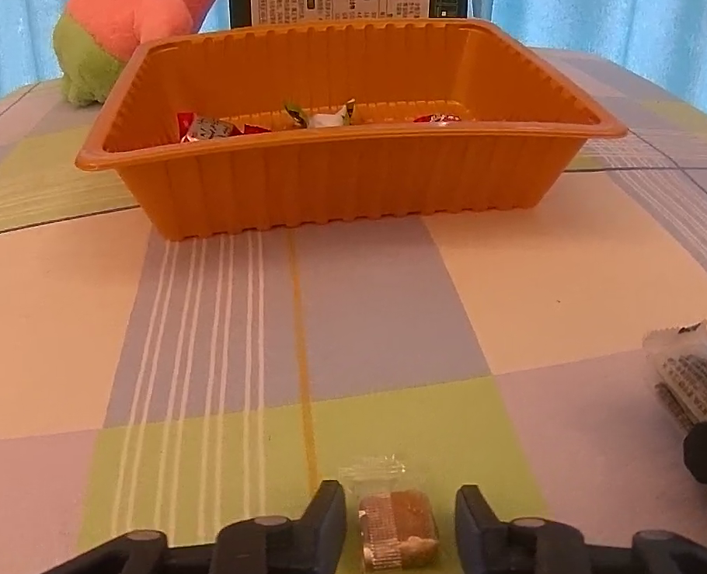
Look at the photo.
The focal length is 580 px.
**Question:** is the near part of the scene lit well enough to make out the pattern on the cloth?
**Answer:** Yes, the light is good enough to see the checks and stripes clearly.

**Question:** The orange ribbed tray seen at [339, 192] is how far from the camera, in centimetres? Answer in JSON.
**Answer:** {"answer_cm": 28.7}

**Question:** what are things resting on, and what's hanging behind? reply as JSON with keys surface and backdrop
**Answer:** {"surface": "table with a pastel checked cloth", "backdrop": "light blue curtain"}

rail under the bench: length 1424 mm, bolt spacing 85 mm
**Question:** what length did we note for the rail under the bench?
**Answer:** The rail under the bench is noted as 1424 mm long.

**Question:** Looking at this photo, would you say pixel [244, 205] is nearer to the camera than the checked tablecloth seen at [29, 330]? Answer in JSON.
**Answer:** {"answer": false}

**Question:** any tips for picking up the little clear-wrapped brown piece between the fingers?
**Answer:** Close the fingers slowly and grip it gently by its sides so the piece doesn't get crushed or slip out of its wrapper.

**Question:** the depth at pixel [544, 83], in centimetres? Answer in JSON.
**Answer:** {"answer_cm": 33.3}

